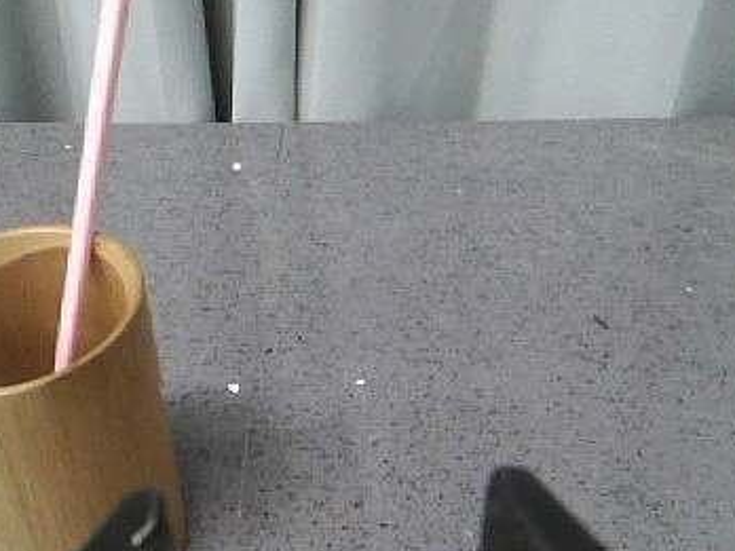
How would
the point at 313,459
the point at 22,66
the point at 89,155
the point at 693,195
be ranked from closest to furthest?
the point at 89,155 < the point at 313,459 < the point at 693,195 < the point at 22,66

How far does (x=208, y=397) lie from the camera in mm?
472

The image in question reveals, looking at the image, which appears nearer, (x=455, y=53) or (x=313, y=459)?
(x=313, y=459)

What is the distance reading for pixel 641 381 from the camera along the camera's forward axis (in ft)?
1.584

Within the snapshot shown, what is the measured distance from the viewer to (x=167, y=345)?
0.499 metres

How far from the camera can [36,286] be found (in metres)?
0.365

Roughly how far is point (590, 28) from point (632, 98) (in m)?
0.053

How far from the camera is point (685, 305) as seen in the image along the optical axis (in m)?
0.524

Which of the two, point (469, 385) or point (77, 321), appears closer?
point (77, 321)

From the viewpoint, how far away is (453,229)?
57.2cm

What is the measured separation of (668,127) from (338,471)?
1.113 feet

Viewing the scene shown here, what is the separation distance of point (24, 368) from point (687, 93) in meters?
0.457

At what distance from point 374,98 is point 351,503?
31.0cm

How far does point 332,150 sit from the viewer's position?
63.1 cm

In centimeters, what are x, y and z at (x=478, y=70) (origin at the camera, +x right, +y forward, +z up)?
(7.3, 68.9, 13.5)

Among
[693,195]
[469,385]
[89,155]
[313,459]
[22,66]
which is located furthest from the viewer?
[22,66]

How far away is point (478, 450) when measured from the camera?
0.449 meters

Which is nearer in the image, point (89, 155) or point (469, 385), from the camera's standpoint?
point (89, 155)

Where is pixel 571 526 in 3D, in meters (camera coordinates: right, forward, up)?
(0.019, 0.099, -0.024)

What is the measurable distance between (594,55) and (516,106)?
0.211 feet

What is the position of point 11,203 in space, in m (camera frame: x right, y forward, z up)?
(-0.204, 0.588, 0.041)

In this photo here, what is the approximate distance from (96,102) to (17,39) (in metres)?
0.355

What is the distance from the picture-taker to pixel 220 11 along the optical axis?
631 mm
